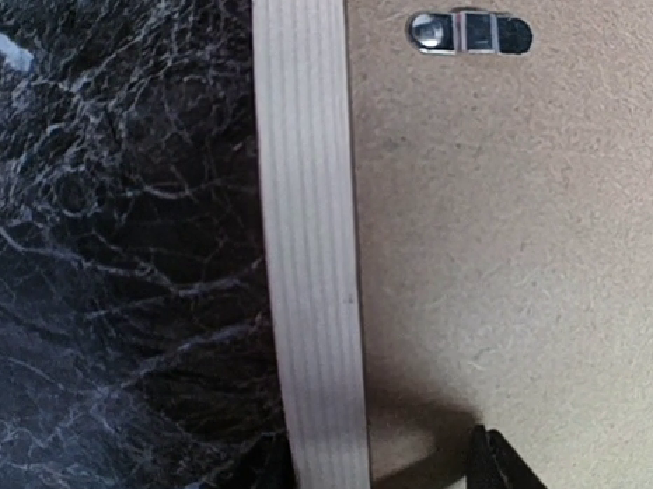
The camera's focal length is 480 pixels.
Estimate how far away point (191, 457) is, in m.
0.093
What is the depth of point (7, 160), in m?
0.077
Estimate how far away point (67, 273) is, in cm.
8.3
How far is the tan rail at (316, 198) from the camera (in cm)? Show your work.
Actual size ≈ 1.5 cm
Edge pixels: (262, 201), (354, 196)
Apparent size = √((354 − 262)² + (201 − 196)²) = 92 px
Distance from the camera = focal length × actual size ÷ apparent size = 480 × 1.5 ÷ 92 = 7.8 cm
